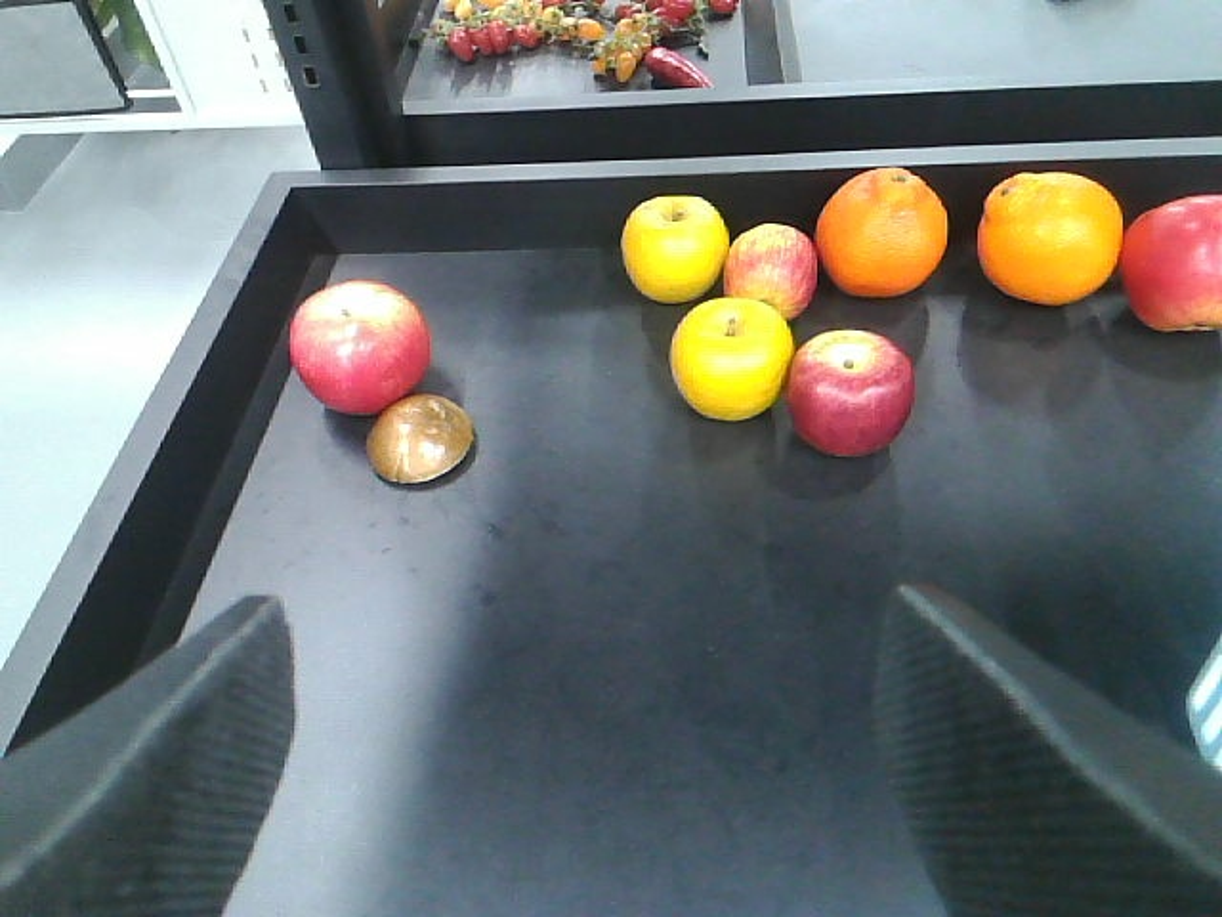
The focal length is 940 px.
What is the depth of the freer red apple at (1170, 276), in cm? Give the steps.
Physical size ≈ 8.3 cm
Edge pixels: (1170, 203), (1170, 329)
Size in the image = 329 - 203 = 126 px
Distance = focal length × physical size / size in the image = 940 × 8.3 / 126 = 61.9 cm
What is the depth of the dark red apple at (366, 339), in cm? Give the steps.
Physical size ≈ 9.0 cm
Edge pixels: (302, 381), (416, 307)
Size in the image = √((416 - 302)² + (381 - 307)²) = 136 px
Distance = focal length × physical size / size in the image = 940 × 9.0 / 136 = 62.2 cm
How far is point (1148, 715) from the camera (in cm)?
48.0
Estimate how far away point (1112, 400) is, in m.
0.630
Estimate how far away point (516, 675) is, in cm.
52.3
